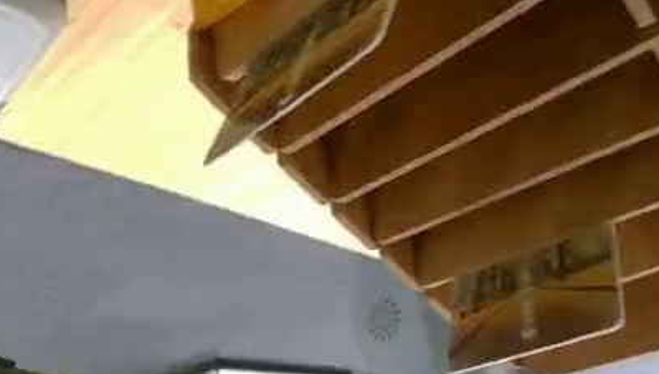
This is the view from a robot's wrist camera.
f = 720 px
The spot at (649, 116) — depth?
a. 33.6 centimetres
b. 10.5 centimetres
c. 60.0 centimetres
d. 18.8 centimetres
d. 18.8 centimetres
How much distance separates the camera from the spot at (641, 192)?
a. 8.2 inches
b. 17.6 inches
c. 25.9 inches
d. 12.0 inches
a. 8.2 inches
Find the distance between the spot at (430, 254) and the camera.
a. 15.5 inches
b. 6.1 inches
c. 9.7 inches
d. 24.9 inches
c. 9.7 inches
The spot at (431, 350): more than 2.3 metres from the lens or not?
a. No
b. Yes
a. No
